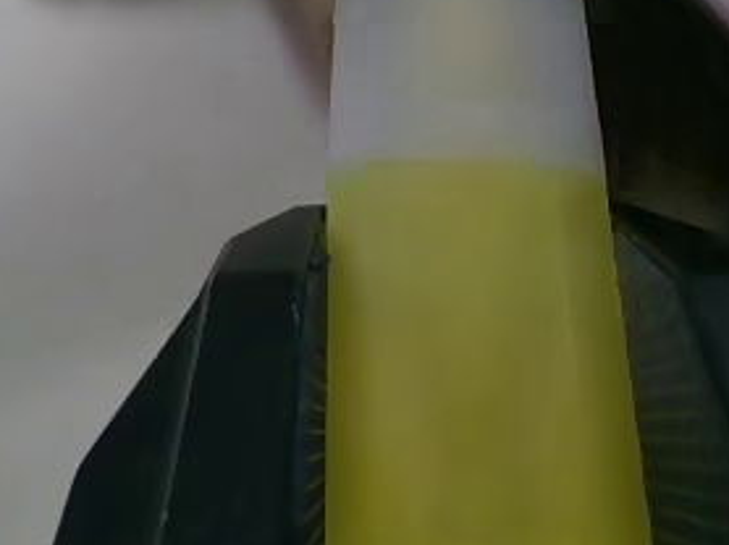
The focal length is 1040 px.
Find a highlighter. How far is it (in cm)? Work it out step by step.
Position in the image: (460, 284)
Endpoints: (329, 191), (607, 191)
Size in pixels = 607 - 329 = 278 px
Real size ~ 2.4 cm
Distance from the camera = focal length * real size / size in pixels = 1040 * 2.4 / 278 = 9.0 cm
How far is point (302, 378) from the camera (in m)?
0.071
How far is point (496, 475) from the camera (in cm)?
7.7
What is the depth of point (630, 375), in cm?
8.3
